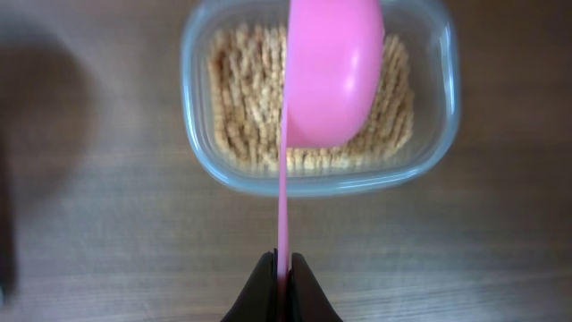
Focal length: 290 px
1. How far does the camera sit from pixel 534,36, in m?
The camera is 0.255 m from pixel 534,36.
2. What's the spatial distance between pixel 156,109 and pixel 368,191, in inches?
I'd say 7.2 in.
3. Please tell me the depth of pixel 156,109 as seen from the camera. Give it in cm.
Its depth is about 22.6 cm.
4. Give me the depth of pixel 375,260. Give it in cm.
Roughly 24.7 cm.
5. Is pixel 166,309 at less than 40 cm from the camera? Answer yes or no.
yes
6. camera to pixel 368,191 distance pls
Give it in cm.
Roughly 24.4 cm.
